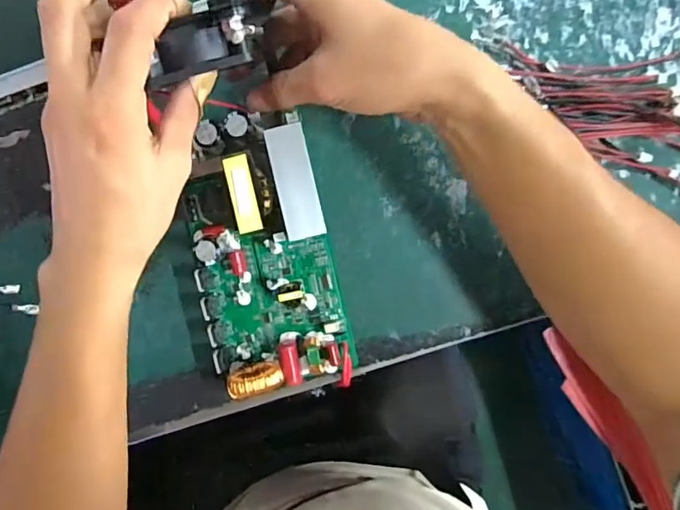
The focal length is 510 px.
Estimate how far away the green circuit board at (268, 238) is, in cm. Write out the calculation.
Endpoints: (228, 110), (292, 387)
Real size: about 19.0 cm
Apparent size = sqrt((292 - 228)^2 + (387 - 110)^2) = 284 px
Distance from the camera = focal length * real size / apparent size = 510 * 19.0 / 284 = 34.1 cm
